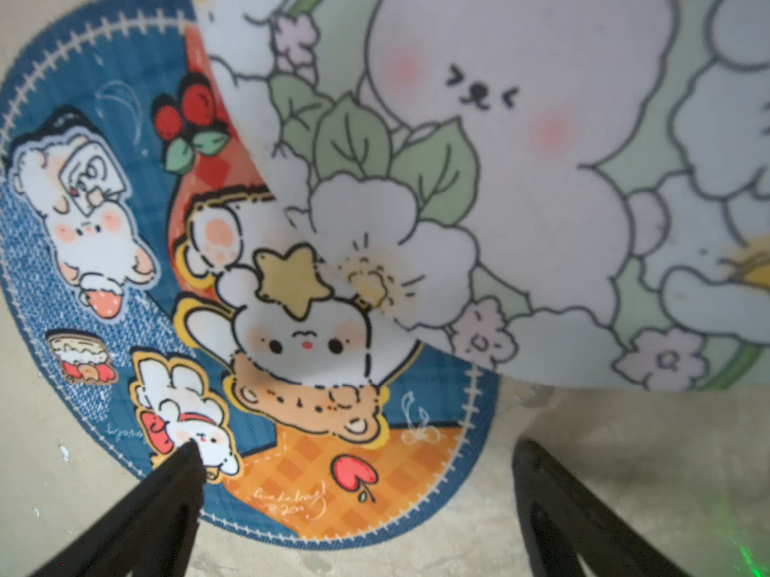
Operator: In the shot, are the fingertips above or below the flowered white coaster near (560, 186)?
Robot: In the shot, the fingertips are below the flowered white coaster near (560, 186).
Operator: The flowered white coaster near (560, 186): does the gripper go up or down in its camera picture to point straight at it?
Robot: I'd say up.
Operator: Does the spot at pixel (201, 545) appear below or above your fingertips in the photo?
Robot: The spot at pixel (201, 545) appears below the fingertips in the photo.
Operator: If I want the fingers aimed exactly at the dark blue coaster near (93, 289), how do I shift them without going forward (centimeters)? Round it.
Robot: Adjust 9 centimeters left and 3 centimeters up.
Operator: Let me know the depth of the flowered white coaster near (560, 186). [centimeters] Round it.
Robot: Approximately 7 centimeters.
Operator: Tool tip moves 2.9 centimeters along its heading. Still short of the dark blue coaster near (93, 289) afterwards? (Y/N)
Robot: Y
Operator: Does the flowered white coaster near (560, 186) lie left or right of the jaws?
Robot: Hmm, right.
